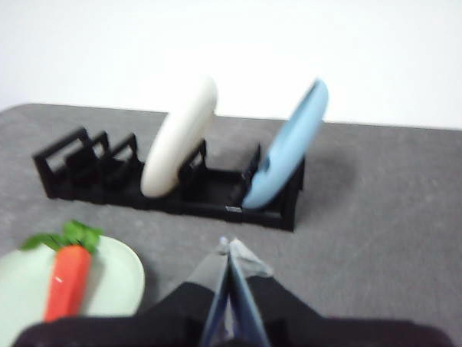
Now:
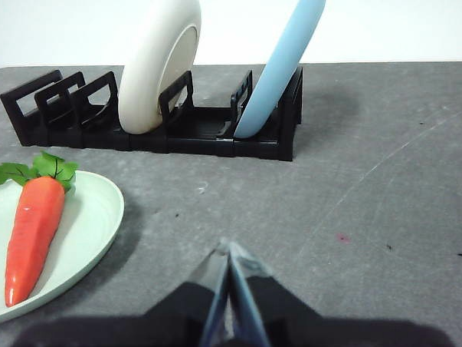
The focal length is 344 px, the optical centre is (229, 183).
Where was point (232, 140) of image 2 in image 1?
[240, 210]
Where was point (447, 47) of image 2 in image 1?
[440, 115]
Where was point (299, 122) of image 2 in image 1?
[301, 189]
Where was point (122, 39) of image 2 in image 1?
[140, 88]
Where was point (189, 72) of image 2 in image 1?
[204, 141]
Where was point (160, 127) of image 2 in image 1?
[176, 192]
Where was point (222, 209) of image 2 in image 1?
hidden
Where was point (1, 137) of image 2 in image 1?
[28, 186]
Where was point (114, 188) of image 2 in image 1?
[134, 257]
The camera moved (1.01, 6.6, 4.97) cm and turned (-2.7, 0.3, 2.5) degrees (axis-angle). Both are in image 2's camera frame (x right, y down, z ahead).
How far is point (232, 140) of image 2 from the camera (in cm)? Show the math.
In image 1: (240, 210)
Lens distortion: small
Corrected for the turn = (240, 210) rotated by (2.7, -0.3, -2.5) degrees = (239, 193)
Disparity in y = 193 - 140 = 53 px
Pixels from centre = 193 - 183 = 10 px
Depth = (focal length * move down - pixels from centre * move ahead) / disparity = (344 * 6.6 - 10 * 4.97) / 53 = (2270.4 - 49.7) / 53 = 2220.7 / 53 = 41.9 cm
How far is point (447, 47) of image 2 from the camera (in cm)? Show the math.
In image 1: (440, 115)
Lens distortion: small
Corrected for the turn = (440, 115) rotated by (2.7, -0.3, -2.5) degrees = (436, 89)
Disparity in y = 89 - 47 = 42 px
Pixels from centre = 89 - 183 = -94 px
Depth = (focal length * move down - pixels from centre * move ahead) / disparity = (344 * 6.6 - (-94) * 4.97) / 42 = (2270.4 - (-467.18)) / 42 = 2737.58 / 42 = 65.2 cm
